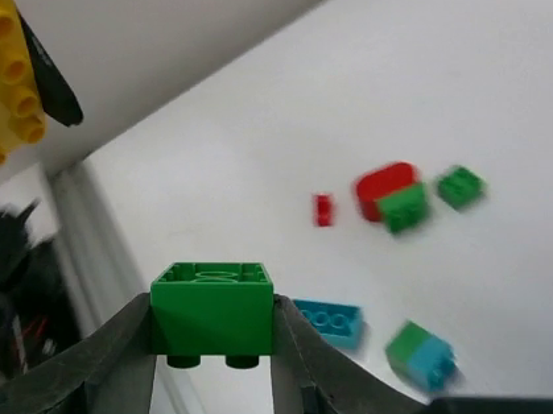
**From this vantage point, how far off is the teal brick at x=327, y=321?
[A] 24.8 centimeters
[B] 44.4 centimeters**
[B]

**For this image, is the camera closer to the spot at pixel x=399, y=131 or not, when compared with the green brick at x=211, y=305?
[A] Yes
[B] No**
[B]

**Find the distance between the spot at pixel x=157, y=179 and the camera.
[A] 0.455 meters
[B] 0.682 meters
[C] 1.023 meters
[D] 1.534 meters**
[B]

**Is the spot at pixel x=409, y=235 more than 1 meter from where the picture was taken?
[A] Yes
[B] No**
[B]

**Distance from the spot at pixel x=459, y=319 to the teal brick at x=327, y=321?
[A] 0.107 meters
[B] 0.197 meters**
[A]

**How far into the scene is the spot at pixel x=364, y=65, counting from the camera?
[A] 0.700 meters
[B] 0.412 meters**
[A]

